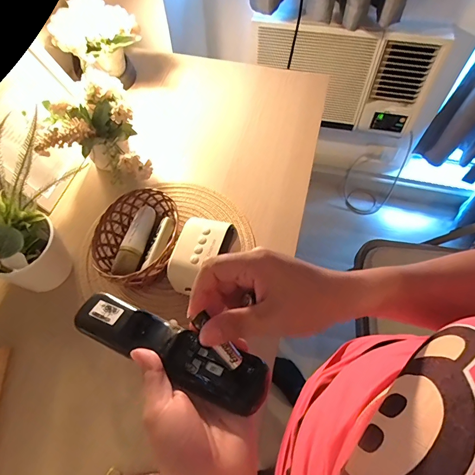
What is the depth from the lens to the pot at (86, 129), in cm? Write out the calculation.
Opposite edges: (36, 142), (152, 172)
Physical size parallel to the image plane ~ 20.1 cm
Size in pixels = sqrt((152 - 36)**2 + (172 - 142)**2) = 120 px
Focal length ~ 350 px
Depth = focal length * physical size / size in pixels = 350 * 20.1 / 120 = 58.6 cm
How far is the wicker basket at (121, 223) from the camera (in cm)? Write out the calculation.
Opposite edges: (137, 188), (137, 287)
Physical size parallel to the image plane ~ 15.6 cm
Size in pixels = 287 - 188 = 99 px
Depth = focal length * physical size / size in pixels = 350 * 15.6 / 99 = 55.2 cm
